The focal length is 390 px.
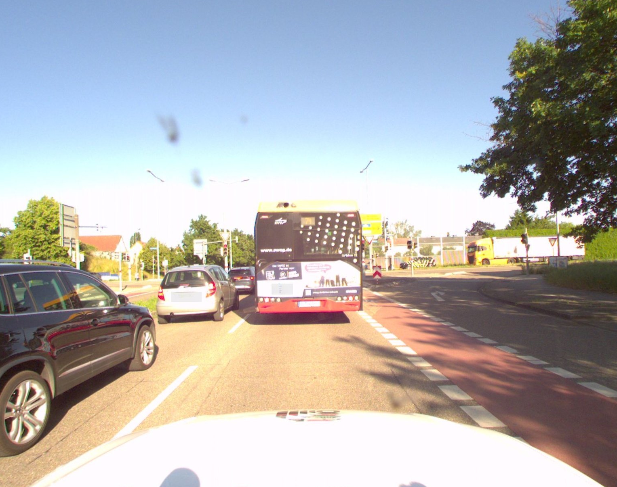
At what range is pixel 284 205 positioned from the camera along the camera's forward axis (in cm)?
950

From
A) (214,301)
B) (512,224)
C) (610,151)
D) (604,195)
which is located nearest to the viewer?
(214,301)

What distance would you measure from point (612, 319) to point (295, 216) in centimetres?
796

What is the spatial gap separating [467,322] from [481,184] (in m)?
6.81

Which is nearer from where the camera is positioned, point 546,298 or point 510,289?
point 546,298

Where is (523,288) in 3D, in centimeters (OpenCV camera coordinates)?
(952, 200, 1746)

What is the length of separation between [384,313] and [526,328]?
371 centimetres

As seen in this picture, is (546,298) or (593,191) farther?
(593,191)

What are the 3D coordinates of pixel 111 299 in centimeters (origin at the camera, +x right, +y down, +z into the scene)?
(-264, 74, 518)

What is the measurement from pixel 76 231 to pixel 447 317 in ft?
104

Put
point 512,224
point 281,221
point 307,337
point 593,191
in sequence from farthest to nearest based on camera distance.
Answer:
point 512,224 → point 593,191 → point 281,221 → point 307,337

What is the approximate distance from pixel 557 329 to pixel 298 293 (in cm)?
574

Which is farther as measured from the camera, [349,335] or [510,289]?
[510,289]

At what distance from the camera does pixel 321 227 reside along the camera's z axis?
9188 millimetres

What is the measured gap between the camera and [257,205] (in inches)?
366

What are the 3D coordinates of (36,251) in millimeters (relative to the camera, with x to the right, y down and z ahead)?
(-38075, 1174, 54377)

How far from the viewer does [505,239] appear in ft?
180

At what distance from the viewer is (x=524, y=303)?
41.0 ft

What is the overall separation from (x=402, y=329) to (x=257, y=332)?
10.5 feet

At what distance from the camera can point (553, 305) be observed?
11.6 m

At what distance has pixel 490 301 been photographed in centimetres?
1438

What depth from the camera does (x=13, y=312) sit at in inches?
137

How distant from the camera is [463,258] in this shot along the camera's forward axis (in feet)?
215
